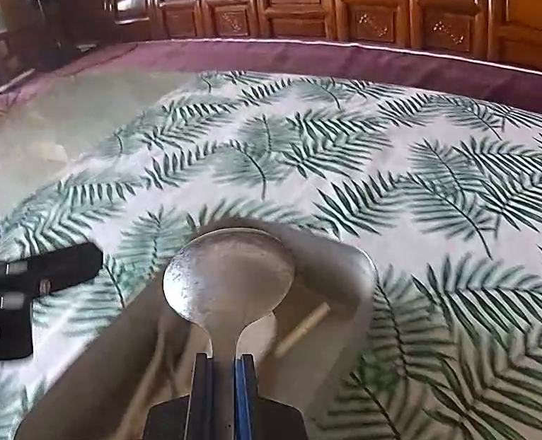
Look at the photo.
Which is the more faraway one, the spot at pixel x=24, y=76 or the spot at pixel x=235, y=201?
spot at pixel x=24, y=76
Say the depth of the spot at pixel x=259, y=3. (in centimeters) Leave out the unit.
128.3
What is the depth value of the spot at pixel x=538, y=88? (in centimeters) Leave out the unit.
83.3
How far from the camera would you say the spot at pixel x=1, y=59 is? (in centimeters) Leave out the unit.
142.3
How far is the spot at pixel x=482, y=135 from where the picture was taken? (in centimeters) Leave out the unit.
45.8
